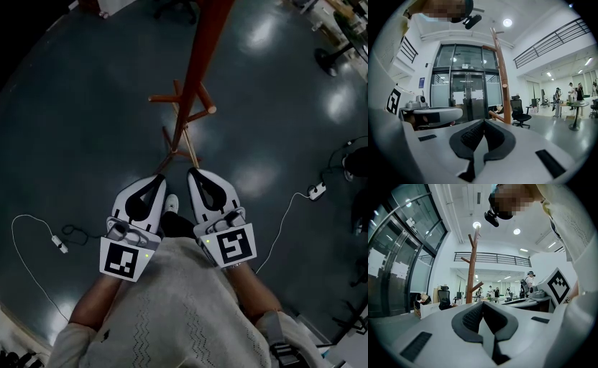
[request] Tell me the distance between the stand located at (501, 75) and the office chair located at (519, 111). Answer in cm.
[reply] 213 centimeters
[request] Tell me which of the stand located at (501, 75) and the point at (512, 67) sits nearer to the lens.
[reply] the stand located at (501, 75)
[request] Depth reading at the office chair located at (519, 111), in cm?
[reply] 180 centimeters
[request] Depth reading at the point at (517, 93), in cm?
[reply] 324 centimeters
